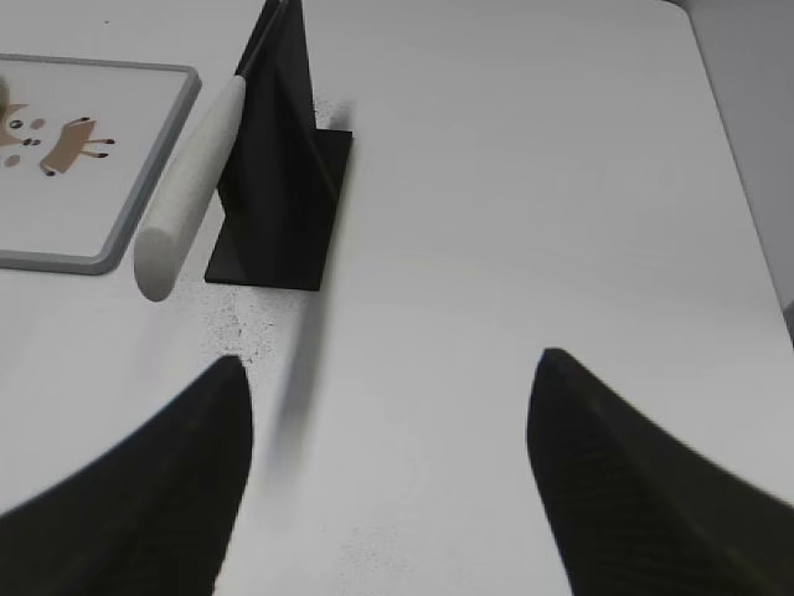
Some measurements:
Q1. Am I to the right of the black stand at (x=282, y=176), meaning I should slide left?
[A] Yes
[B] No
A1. [A]

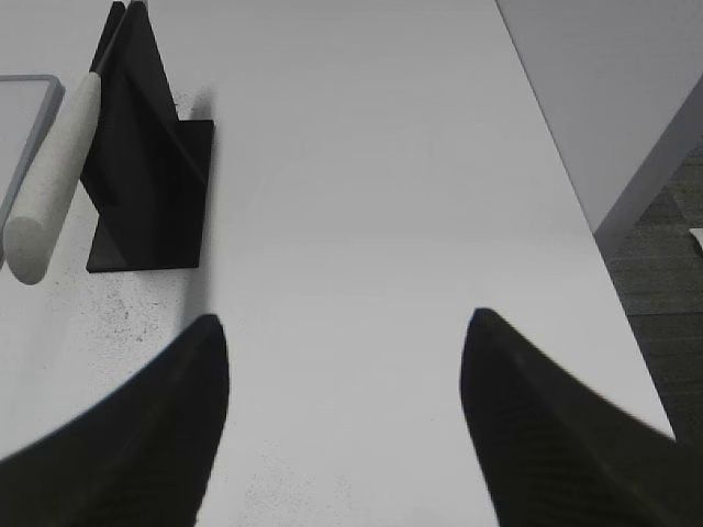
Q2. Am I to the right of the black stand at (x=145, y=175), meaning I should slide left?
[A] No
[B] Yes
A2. [B]

